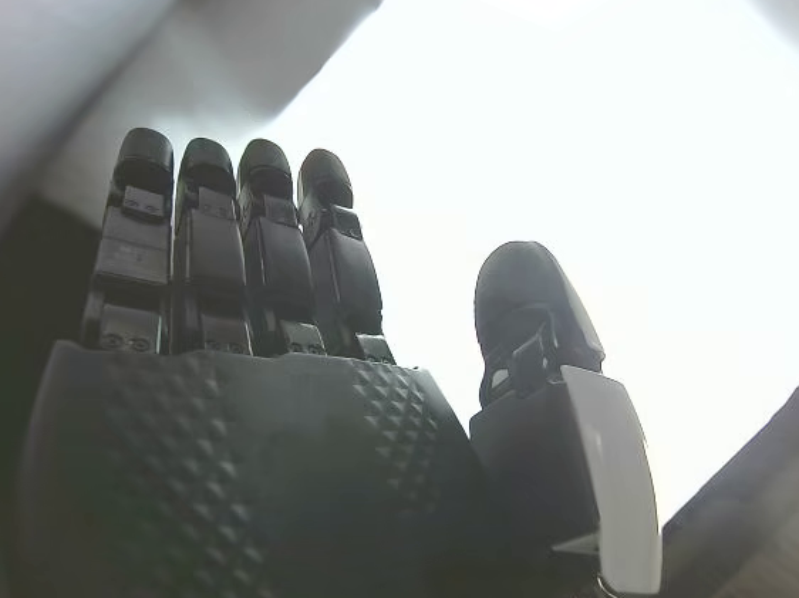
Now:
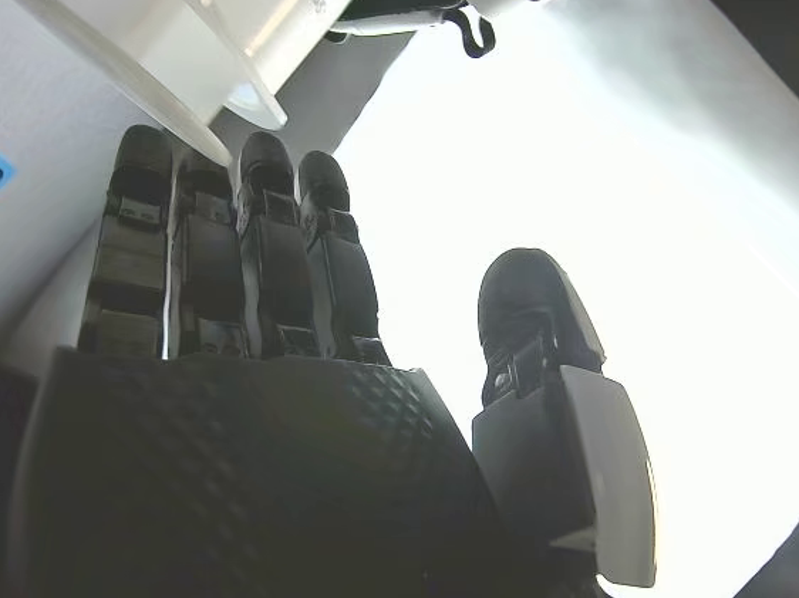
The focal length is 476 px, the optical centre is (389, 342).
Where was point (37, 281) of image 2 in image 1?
[87, 98]
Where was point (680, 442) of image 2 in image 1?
[694, 328]
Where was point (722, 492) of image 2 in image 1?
[725, 376]
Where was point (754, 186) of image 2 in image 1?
[796, 86]
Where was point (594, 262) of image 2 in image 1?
[640, 145]
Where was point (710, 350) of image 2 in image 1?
[733, 242]
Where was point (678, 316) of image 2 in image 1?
[709, 207]
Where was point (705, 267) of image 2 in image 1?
[740, 161]
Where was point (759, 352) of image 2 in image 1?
[776, 248]
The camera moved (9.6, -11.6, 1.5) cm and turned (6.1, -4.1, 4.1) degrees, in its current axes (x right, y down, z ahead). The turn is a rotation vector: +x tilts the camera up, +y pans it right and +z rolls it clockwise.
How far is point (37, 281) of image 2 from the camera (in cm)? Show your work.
Same point in image 1: (87, 98)
Lens distortion: too large to triangulate
Estimated depth: about 52.6 cm
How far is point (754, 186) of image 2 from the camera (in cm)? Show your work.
Same point in image 1: (796, 86)
Lens distortion: too large to triangulate
Estimated depth: about 56.3 cm
